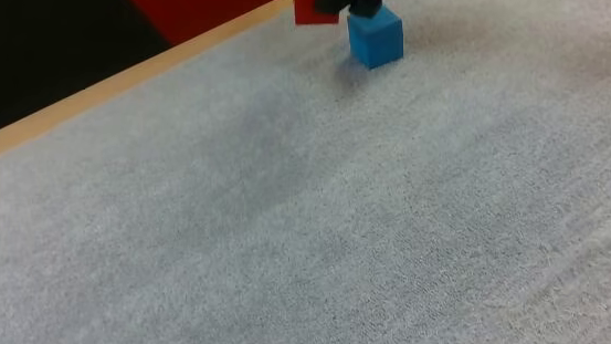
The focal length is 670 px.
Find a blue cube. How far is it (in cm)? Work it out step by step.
Position in the image: (376, 37)
Edge pixels: (350, 44), (402, 31)
Size in the image = sqrt((402 - 350)**2 + (44 - 31)**2) = 54 px
True size ~ 5.4 cm
Depth = focal length * true size / size in the image = 670 * 5.4 / 54 = 67.0 cm
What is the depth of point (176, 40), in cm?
107.0
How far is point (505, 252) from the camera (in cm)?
48.4
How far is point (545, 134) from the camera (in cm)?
56.9
